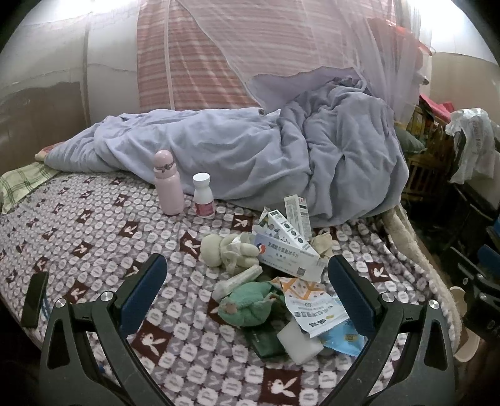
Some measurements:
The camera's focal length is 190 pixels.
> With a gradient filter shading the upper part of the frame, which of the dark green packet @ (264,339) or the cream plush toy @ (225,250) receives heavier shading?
The cream plush toy
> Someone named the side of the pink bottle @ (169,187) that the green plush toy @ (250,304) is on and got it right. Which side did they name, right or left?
Right
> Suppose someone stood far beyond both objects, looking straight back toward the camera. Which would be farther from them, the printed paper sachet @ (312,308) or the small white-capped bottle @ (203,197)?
The printed paper sachet
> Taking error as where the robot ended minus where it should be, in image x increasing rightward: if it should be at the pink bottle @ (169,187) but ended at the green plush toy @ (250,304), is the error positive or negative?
Positive
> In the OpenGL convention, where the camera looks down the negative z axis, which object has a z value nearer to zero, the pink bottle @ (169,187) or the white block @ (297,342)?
The white block
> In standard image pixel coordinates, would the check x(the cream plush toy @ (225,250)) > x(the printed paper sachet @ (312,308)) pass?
No
